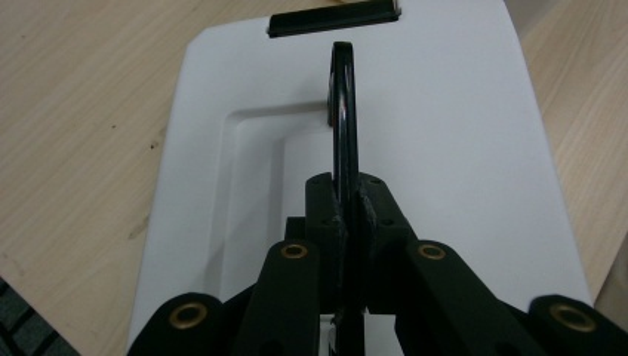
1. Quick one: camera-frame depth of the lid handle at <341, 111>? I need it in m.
0.11 meters.
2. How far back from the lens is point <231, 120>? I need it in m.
0.17 meters.
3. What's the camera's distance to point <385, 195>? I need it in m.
0.09 meters.
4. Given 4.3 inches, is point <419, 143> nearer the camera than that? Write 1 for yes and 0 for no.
0
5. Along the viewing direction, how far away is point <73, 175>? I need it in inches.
9 inches.
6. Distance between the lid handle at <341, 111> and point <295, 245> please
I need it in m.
0.05 meters.
